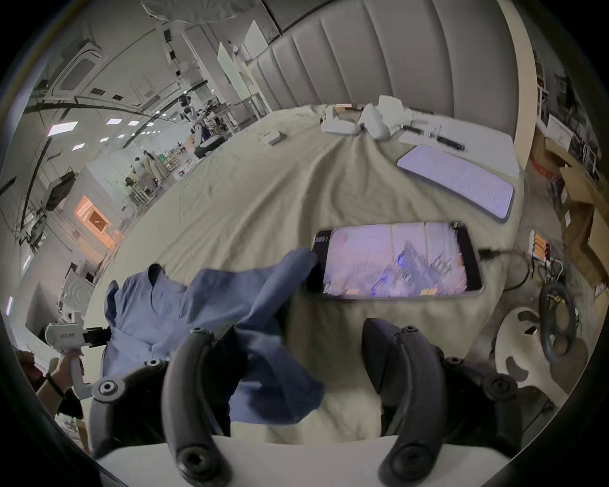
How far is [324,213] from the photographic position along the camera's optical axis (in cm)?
20.3

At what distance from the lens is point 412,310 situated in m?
0.11

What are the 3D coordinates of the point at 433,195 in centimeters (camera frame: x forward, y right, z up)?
(16.2, 14.2, 5.3)

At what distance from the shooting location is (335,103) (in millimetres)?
491

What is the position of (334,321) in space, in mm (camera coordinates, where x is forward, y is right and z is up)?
(132, 23, -61)

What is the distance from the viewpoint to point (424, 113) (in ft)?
0.86

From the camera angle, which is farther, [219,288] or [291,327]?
[219,288]

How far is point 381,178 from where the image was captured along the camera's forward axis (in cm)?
20.7

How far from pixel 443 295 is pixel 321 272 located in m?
0.10

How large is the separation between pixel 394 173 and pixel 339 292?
169 millimetres

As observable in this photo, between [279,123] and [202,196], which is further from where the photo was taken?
[279,123]

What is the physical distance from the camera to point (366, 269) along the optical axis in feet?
0.46

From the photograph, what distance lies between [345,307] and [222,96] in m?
6.15

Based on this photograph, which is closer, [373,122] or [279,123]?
[373,122]

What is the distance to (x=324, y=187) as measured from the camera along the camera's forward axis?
0.762 feet

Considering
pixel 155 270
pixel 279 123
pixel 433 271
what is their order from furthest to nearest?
pixel 279 123 > pixel 155 270 > pixel 433 271

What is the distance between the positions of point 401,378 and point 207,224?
338 mm

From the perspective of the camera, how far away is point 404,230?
5.75 inches

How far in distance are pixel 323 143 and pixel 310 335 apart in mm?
338

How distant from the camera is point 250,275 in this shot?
18.4 centimetres

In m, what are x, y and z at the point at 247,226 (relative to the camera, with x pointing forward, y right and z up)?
(0.242, -0.079, 0.024)

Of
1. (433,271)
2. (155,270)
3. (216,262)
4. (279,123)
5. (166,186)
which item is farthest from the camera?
(166,186)

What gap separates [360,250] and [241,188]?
0.27 metres
